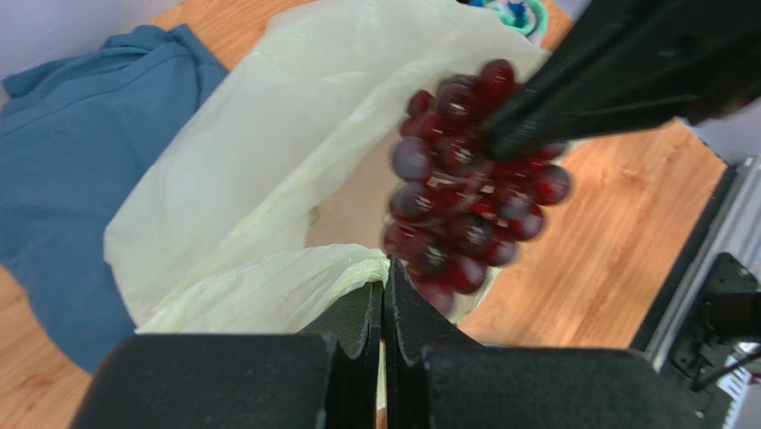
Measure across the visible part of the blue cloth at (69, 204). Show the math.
Physical size ≈ 28.9 cm
Opposite edges: (32, 308), (131, 32)
Apparent size = √((131 − 32)² + (308 − 32)²) = 293 px
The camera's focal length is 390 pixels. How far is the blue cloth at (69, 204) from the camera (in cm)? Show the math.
Depth = focal length × physical size / apparent size = 390 × 28.9 / 293 = 38.5 cm
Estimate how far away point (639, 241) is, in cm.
53.6
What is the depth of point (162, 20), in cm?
45.7
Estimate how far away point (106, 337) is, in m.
0.336
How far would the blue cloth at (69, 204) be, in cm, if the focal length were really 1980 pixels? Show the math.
Depth = focal length × physical size / apparent size = 1980 × 28.9 / 293 = 195.3 cm
